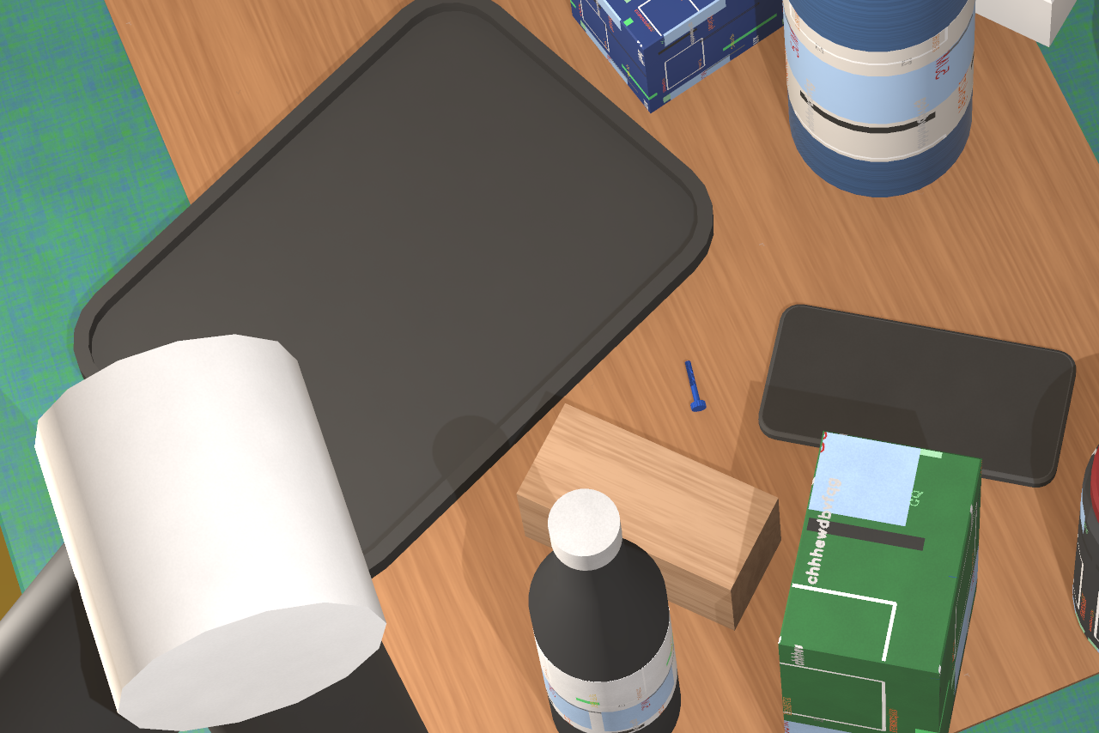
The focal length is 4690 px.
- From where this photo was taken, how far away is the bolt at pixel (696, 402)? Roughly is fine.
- 2.2 m
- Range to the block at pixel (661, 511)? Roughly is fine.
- 2.1 m
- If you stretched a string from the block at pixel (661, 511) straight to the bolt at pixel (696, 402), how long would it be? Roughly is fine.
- 0.1 m
